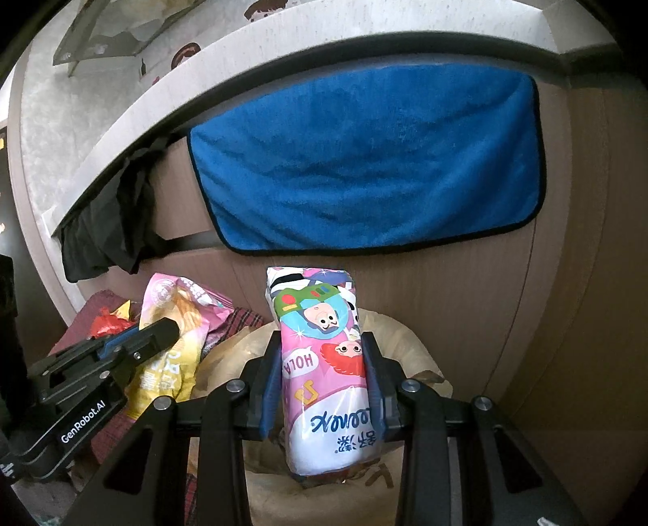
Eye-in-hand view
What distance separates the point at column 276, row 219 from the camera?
24.4 cm
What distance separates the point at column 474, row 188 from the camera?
18.0 cm
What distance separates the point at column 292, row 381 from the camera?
9.8 cm
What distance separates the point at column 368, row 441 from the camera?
8.5 cm
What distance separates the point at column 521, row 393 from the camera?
26.9 cm
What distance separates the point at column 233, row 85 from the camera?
18.4 cm
